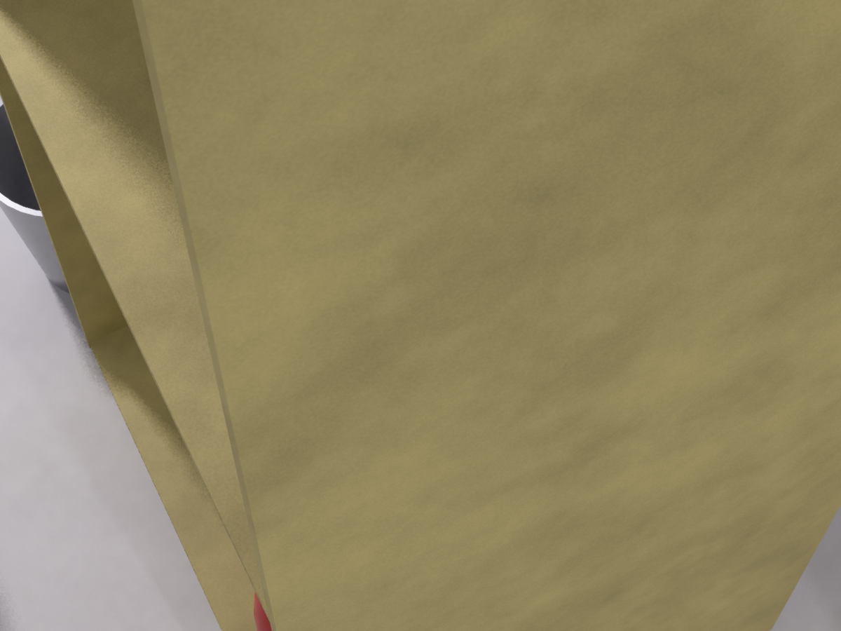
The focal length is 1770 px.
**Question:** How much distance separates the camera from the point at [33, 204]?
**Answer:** The photo places the point at [33, 204] at a depth of 39 in.

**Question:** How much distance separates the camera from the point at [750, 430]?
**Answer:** The photo places the point at [750, 430] at a depth of 24 in.

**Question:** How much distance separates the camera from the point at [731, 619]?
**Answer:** The photo places the point at [731, 619] at a depth of 33 in.

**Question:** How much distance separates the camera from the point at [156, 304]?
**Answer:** The photo places the point at [156, 304] at a depth of 24 in.

